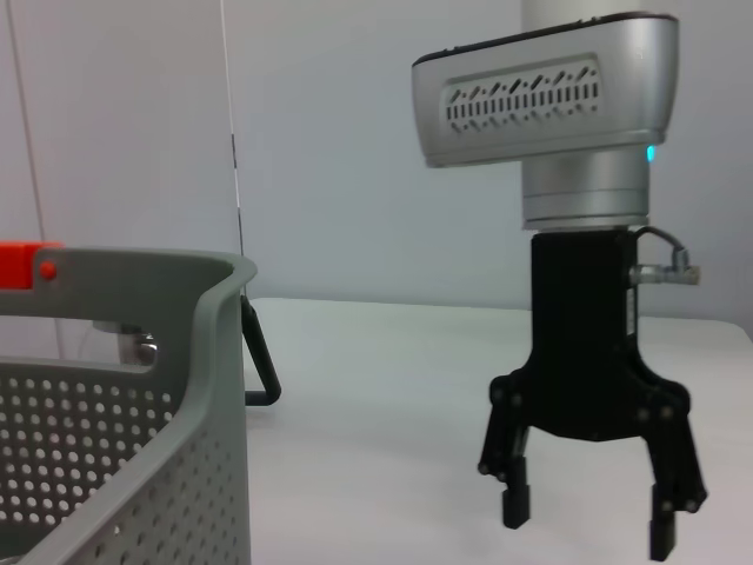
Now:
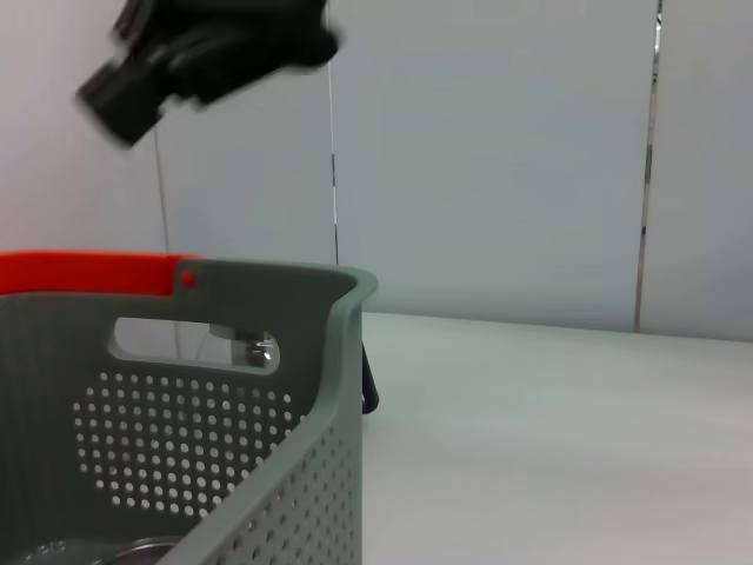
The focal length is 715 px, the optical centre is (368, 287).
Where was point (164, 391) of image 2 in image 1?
[30, 394]
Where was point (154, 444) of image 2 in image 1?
[24, 452]
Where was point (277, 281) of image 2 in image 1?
[148, 270]
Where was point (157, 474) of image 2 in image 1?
[28, 485]
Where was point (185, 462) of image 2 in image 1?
[58, 470]
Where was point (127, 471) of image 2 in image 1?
out of view
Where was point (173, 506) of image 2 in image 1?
[48, 518]
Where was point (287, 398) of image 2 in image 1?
[166, 397]
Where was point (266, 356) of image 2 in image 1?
[155, 349]
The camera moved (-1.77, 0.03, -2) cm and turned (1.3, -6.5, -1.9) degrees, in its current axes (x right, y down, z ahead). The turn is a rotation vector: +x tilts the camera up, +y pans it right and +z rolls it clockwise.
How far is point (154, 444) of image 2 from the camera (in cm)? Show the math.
In image 1: (24, 452)
Lens distortion: small
Without the rotation = (24, 452) rotated by (-1.3, 6.5, 1.9) degrees = (112, 451)
Shift in x = 112 − 154 = -42 px
Pixels from centre = 112 − 368 = -256 px
Depth = (focal length × move right − pixels from centre × move ahead) / shift = (715 × (-1.77) − (-256) × (-2)) / (-42) = (-1265.55 − 512) / (-42) = -1777.55 / (-42) = 42.3 cm
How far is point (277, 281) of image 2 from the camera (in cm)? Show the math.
In image 1: (148, 270)
Lens distortion: small
Without the rotation = (148, 270) rotated by (-1.3, 6.5, 1.9) degrees = (235, 281)
Shift in x = 235 − 277 = -42 px
Pixels from centre = 235 − 368 = -133 px
Depth = (focal length × move right − pixels from centre × move ahead) / shift = (715 × (-1.77) − (-133) × (-2)) / (-42) = (-1265.55 − 266) / (-42) = -1531.55 / (-42) = 36.5 cm
